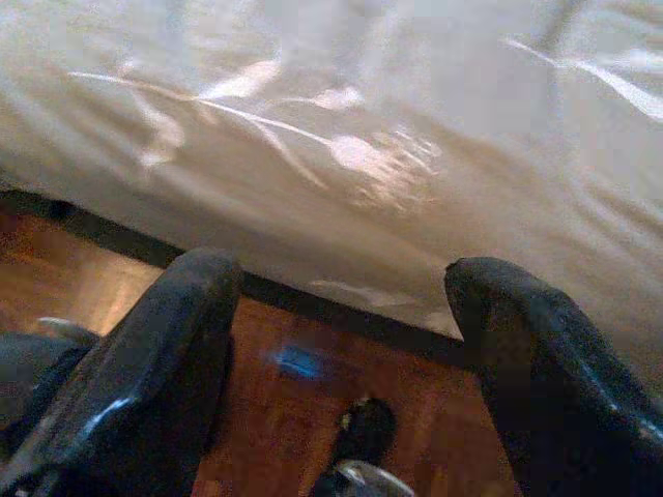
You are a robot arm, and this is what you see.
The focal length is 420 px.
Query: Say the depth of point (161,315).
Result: Roughly 0.065 metres
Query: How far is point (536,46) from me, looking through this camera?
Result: Roughly 0.254 metres
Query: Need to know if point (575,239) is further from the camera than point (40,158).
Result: No
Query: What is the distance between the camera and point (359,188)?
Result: Roughly 0.265 metres
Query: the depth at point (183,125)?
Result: Roughly 0.270 metres
